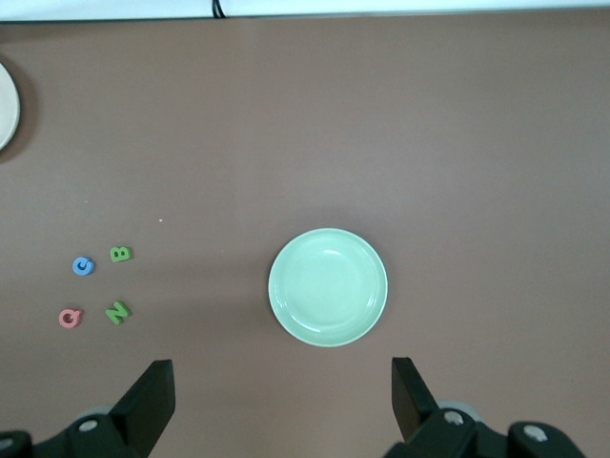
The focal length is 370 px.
Width-wise, the plate at pixel x=327, y=277 comes in at 198 mm.
